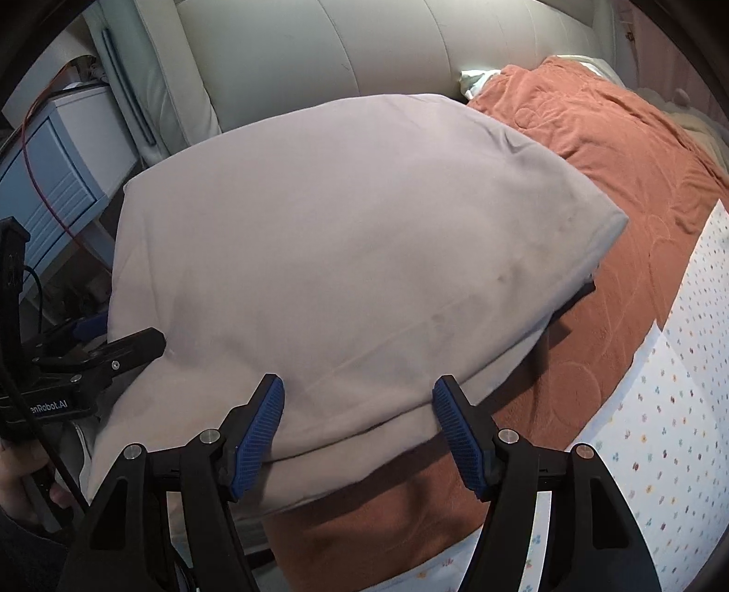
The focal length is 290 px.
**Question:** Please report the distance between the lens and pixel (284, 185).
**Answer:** 181 mm

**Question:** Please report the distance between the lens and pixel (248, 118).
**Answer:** 414 mm

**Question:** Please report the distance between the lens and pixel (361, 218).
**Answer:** 163 mm

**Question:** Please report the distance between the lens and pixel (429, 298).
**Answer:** 134 mm

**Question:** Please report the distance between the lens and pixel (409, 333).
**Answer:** 127 mm

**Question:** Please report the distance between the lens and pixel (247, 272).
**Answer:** 150 mm

